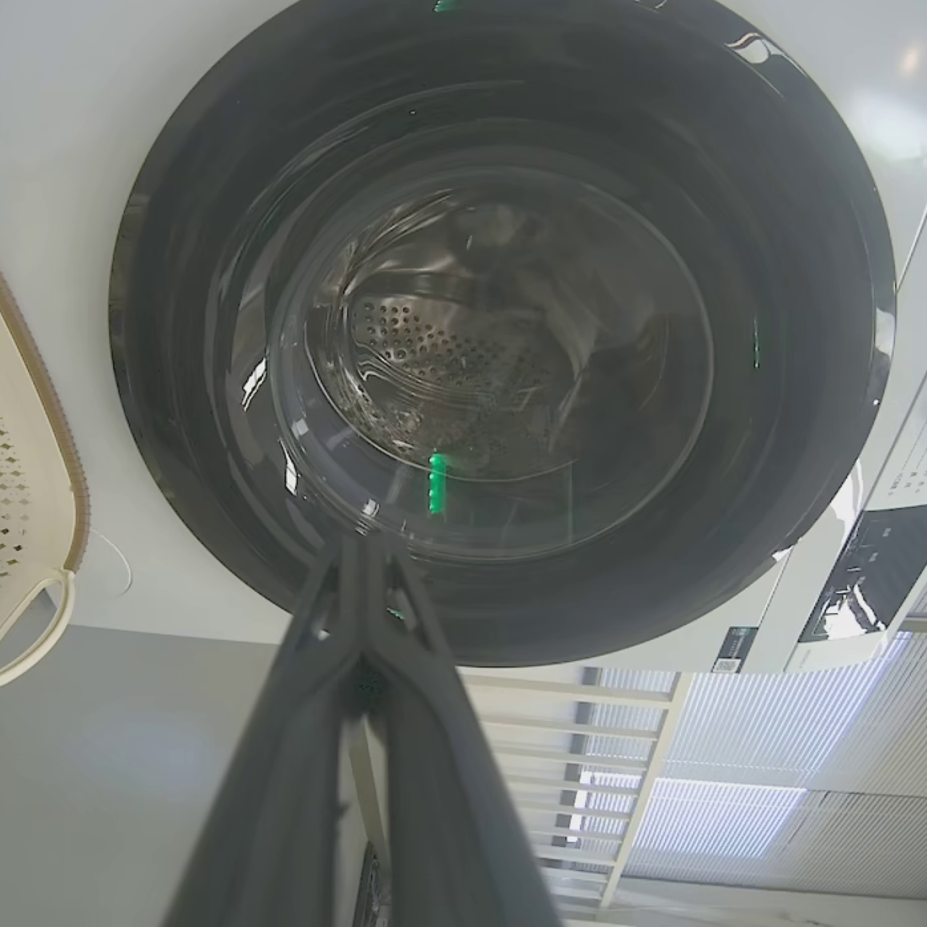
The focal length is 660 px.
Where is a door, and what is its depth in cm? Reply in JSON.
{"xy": [806, 236], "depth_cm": 33.1}
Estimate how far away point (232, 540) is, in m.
0.507
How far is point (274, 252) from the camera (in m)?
0.397
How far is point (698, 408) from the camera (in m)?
0.421
